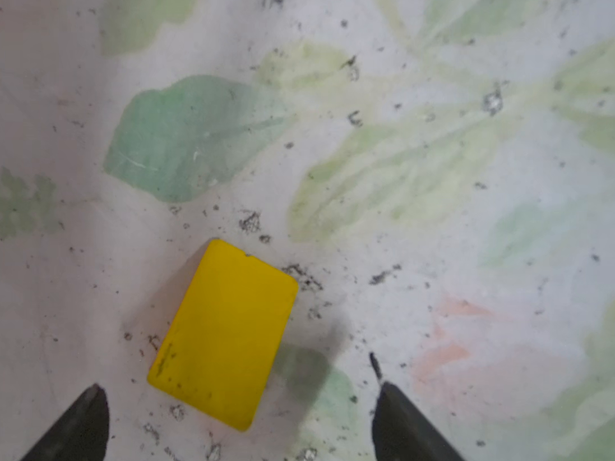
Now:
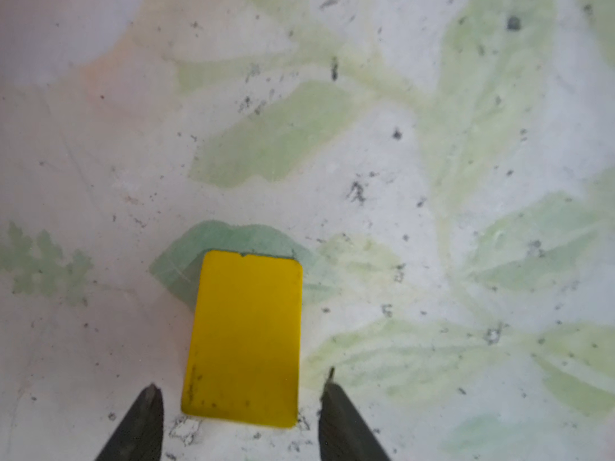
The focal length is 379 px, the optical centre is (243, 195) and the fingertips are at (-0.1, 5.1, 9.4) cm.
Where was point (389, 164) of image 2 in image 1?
out of view
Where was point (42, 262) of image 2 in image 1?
[13, 199]
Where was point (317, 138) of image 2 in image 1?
out of view
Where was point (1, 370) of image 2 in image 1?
[20, 320]
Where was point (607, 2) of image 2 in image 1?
out of view
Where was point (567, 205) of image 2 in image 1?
out of view
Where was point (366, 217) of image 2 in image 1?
[291, 19]
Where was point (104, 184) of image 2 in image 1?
[34, 97]
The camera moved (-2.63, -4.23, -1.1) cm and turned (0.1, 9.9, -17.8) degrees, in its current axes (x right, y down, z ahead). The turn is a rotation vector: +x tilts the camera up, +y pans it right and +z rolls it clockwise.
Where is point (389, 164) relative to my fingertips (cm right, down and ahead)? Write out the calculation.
Match in image 1: out of view, so can't triangulate
Depth by eye ≈ 10.1 cm
Right of the camera = (x - centre x) × depth / focal length = (389 - 243) × 10.1 / 379 = 3.9 cm
Down from the camera = (y - centre y) × depth / focal length = (164 - 195) × 10.1 / 379 = -0.8 cm
From the fingertips = (right, down, depth) - fingertips = (3.9, -0.8, 10.1) - (-0.1, 5.1, 9.4) = (4.0, -5.9, 0.7) cm
Between the fingers? no
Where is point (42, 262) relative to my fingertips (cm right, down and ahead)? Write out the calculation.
Match in image 1: (13, 199)
Lens distortion: small
Without the rotation = (13, 199) rotated by (-0.1, -9.9, 17.8) degrees = (-75, 109)
Disparity in y = 109 - 262 = -153 px
Pixels from centre = 109 - 195 = -86 px
Depth = (focal length × move down - pixels from centre × move ahead) / disparity = (379 × (-4.23) - (-86) × (-1.1)) / (-153) = (-1603.17 - 94.6) / (-153) = -1697.77 / (-153) = 11.1 cm
Right of the camera = (x - centre x) × depth / focal length = (42 - 243) × 11.1 / 379 = -5.9 cm
Down from the camera = (y - centre y) × depth / focal length = (262 - 195) × 11.1 / 379 = 2.0 cm
From the fingertips = (right, down, depth) - fingertips = (-5.9, 2.0, 11.1) - (-0.1, 5.1, 9.4) = (-5.8, -3.1, 1.7) cm
Between the fingers? no
